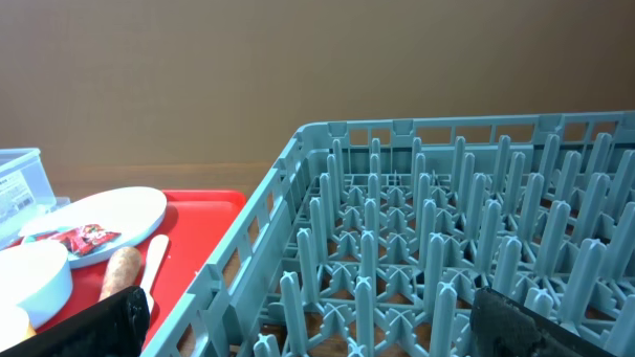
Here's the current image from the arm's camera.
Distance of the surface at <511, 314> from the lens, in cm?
7.8
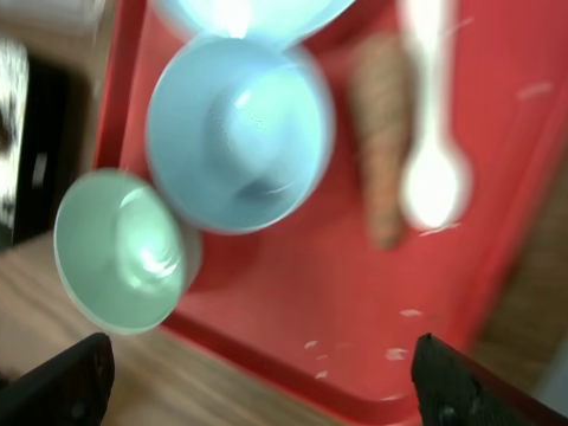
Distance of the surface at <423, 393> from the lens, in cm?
9.2
